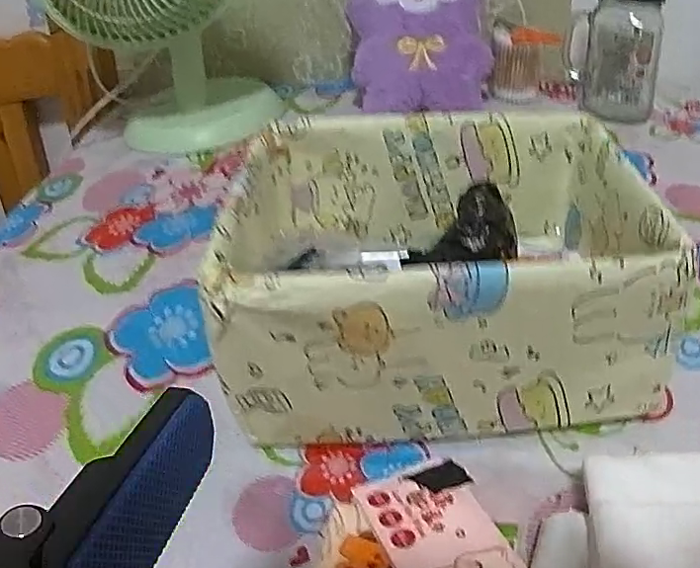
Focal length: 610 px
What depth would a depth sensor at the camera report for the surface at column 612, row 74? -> 0.529 m
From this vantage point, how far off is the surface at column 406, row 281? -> 0.212 m
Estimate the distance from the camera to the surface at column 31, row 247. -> 0.439 m
